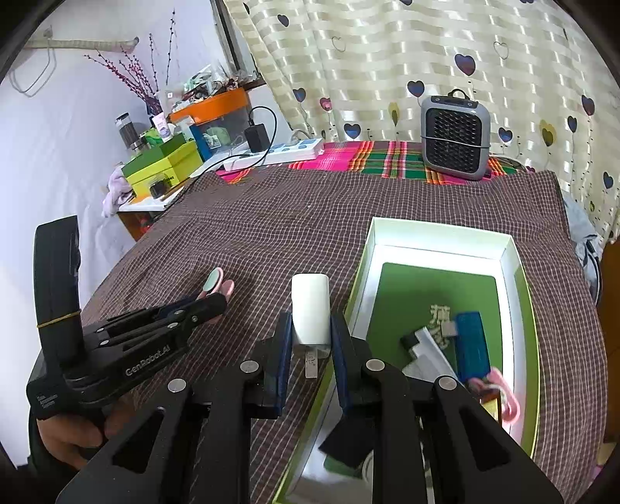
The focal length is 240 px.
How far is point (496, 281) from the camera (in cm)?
17.4
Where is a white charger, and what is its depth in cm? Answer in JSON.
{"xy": [311, 314], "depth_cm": 11.3}
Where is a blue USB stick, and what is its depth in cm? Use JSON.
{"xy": [471, 345], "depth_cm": 13.2}
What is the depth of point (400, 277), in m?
0.20
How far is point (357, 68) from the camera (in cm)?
47.3
